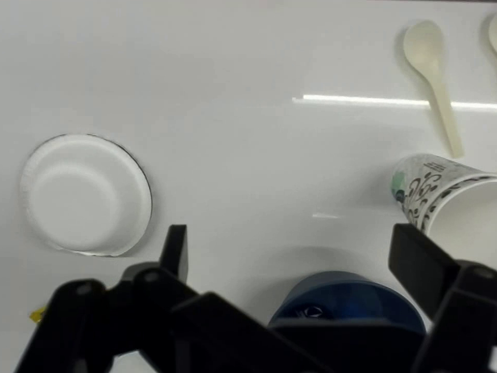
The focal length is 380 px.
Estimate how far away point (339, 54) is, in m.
0.367
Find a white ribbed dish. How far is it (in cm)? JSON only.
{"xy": [85, 194], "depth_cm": 43.6}
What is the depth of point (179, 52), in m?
0.380
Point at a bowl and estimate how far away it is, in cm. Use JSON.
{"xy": [347, 310], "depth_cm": 46.0}
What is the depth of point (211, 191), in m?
0.431
